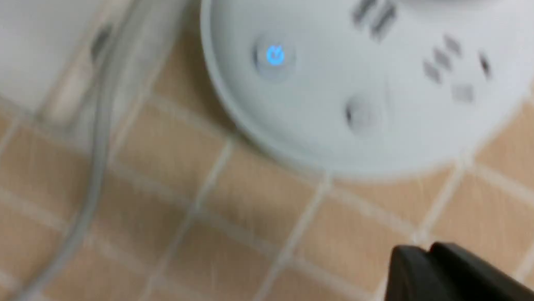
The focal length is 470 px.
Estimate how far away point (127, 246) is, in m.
0.229
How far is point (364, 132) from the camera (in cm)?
18.5
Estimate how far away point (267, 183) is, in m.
0.221
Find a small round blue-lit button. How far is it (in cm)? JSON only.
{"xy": [274, 49], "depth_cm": 18.4}
